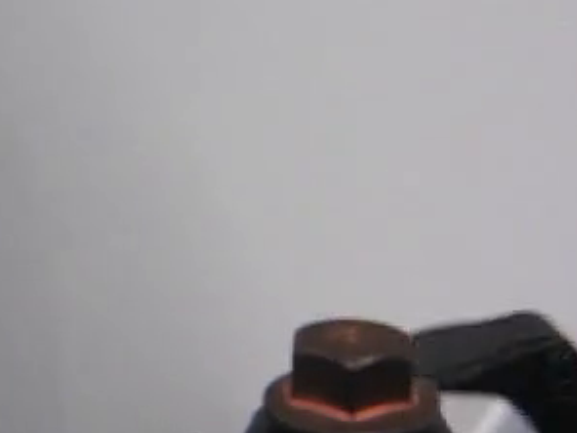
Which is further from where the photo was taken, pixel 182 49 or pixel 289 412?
pixel 182 49

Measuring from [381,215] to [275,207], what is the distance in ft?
0.374

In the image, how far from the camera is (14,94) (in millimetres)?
1094

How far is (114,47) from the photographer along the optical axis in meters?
1.008

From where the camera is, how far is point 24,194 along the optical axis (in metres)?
1.096

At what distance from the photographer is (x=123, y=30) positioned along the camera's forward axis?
3.271 ft

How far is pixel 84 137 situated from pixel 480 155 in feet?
1.488

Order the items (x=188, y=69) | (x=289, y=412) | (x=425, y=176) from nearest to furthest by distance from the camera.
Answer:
(x=289, y=412)
(x=425, y=176)
(x=188, y=69)

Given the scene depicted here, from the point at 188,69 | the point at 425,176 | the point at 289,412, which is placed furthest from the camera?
the point at 188,69

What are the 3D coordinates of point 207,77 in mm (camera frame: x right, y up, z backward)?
(-79, 137, -945)

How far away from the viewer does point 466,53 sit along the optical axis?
0.790m

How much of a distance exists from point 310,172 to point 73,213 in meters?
0.308

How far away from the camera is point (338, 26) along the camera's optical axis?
0.856m

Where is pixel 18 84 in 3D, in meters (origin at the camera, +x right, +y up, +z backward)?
(-0.301, 0.147, -1.090)

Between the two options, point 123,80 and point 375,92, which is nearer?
point 375,92

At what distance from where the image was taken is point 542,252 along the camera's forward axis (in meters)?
0.769

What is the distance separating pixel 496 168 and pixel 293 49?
0.741 feet

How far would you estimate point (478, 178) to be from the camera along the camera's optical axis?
2.610 feet

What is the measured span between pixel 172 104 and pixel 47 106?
175 mm

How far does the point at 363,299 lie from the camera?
87.1 centimetres

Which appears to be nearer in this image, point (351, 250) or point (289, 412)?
point (289, 412)

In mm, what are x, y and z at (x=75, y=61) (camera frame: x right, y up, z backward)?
(-227, 166, -1039)

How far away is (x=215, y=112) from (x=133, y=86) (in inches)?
4.26
